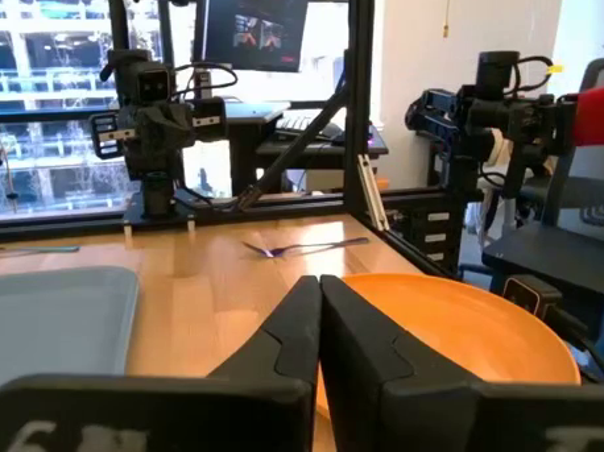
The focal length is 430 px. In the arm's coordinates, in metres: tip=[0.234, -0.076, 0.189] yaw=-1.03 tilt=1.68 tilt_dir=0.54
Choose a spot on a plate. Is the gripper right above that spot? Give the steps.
Plate: at (470, 340)
Spot straight below the gripper: below the picture
Gap right in the picture ~ 0.171 m
Gap up in the picture ~ 0.259 m
Picture right, in the arm's axes = (cos(yaw), sin(yaw)) = (cos(-1.03), sin(-1.03)) = (0.515, -0.857)
Picture up, in the arm's axes = (-sin(yaw), cos(yaw)) = (0.857, 0.515)
Move = gap right * picture right + gap up * picture up = 0.171 * (0.515, -0.857) + 0.259 * (0.857, 0.515) = (0.310, -0.013) m
New position = tip + move = (0.234, -0.076) + (0.310, -0.013) = (0.544, -0.089) m
Distance to move = sqrt(0.310**2 + (-0.013)**2) = 0.310 m
Lined up (within 0.02 m)? 0.310 >= 0.02, so no
